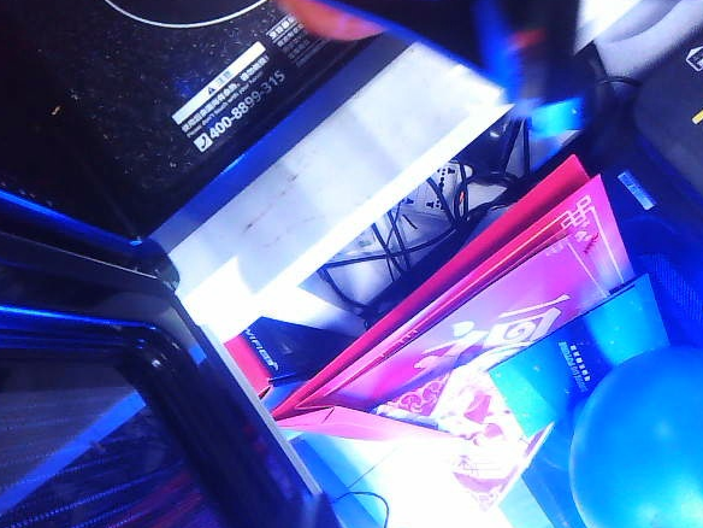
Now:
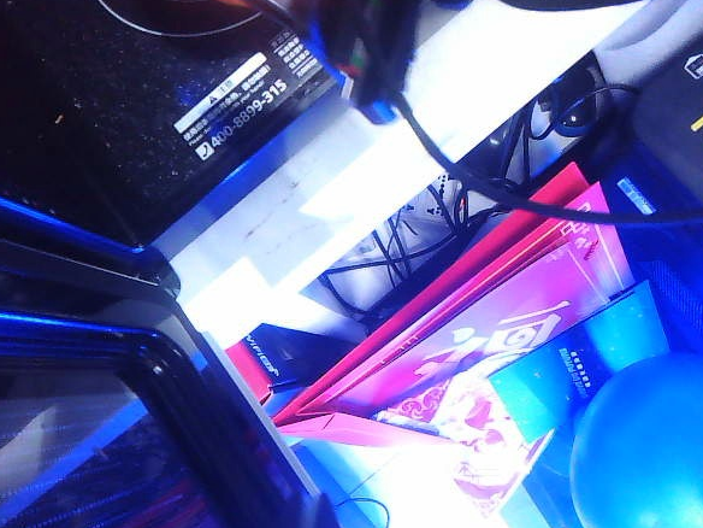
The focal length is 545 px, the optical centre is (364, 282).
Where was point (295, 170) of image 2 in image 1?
[294, 162]
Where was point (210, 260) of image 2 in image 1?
[209, 253]
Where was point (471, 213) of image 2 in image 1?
[471, 207]
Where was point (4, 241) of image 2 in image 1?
[1, 232]
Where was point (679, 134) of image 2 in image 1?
[680, 126]
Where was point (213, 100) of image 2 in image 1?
[211, 91]
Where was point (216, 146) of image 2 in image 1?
[214, 137]
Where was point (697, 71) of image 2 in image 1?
[699, 63]
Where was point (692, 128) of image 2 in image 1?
[694, 120]
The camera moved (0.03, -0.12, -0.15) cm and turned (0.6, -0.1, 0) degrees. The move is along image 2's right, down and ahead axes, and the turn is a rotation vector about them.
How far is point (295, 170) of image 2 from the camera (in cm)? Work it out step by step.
Match in image 1: (294, 162)
Lens distortion: small
Without the rotation = (294, 162) rotated by (-0.6, 0.1, 0) degrees = (295, 168)
Parallax in y = 168 - 170 = -2 px, too small to triangulate
Depth by eye: about 34.4 cm
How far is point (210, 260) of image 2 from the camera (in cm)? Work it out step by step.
Match in image 1: (209, 253)
Lens distortion: small
Without the rotation = (209, 253) rotated by (-0.6, 0.1, 0) degrees = (210, 259)
Parallax in y = 259 - 260 = -1 px, too small to triangulate
Depth by eye: about 34.9 cm
